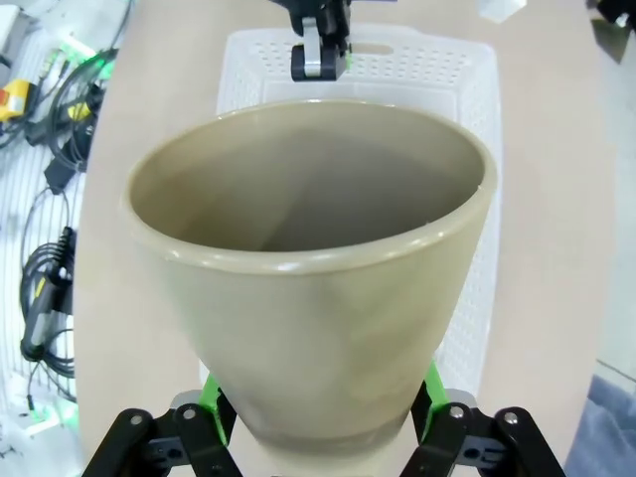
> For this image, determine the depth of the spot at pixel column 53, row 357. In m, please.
0.512
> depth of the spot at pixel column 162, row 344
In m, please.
0.339
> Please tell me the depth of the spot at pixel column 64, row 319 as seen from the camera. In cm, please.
51.4
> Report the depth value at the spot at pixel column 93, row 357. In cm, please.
35.0
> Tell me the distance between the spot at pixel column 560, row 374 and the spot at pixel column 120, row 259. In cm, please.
47.5
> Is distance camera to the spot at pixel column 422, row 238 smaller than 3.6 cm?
no
